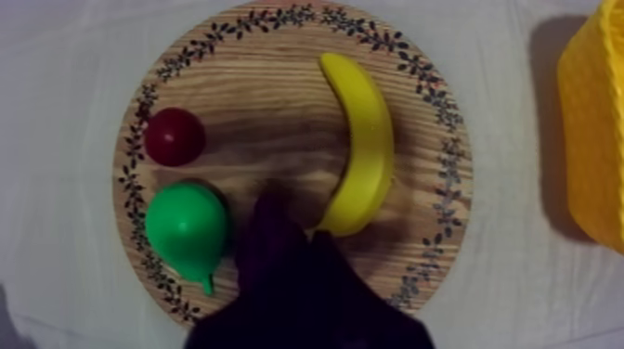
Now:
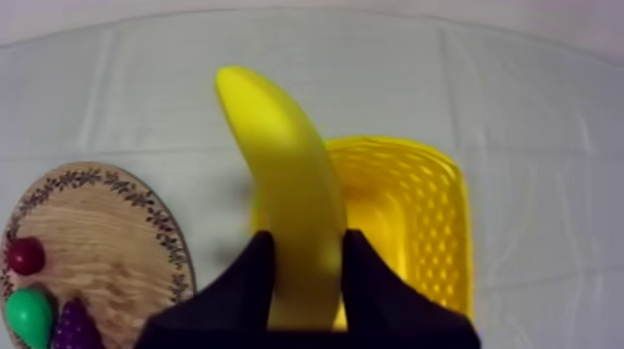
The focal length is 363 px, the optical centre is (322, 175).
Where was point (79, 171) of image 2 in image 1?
[272, 10]
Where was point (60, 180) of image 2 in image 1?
[237, 24]
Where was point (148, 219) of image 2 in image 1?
[401, 67]
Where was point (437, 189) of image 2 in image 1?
out of view
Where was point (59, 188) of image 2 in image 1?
[236, 35]
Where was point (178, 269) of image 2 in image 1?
[449, 132]
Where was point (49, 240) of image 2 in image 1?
[215, 111]
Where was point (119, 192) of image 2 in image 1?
[348, 33]
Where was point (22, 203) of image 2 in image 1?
[163, 65]
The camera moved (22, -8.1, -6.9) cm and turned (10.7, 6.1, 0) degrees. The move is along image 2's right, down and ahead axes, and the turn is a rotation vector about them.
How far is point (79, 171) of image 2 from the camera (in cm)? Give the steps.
Match in image 1: (272, 10)
Lens distortion: too large to triangulate
Depth by eye ≈ 36.2 cm
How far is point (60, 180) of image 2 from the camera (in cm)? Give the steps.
Match in image 1: (237, 24)
Lens distortion: too large to triangulate
Depth by eye ≈ 35.9 cm
